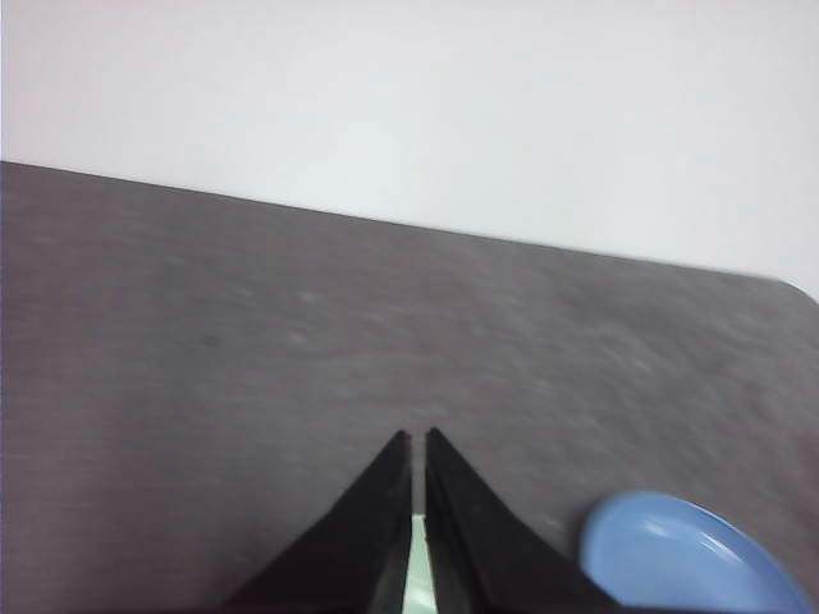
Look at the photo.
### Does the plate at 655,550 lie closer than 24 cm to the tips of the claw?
No.

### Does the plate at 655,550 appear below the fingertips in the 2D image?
Yes.

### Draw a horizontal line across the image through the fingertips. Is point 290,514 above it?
No.

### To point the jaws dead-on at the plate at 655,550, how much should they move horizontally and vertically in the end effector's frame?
Right: 19.4 cm, down: 28.5 cm.

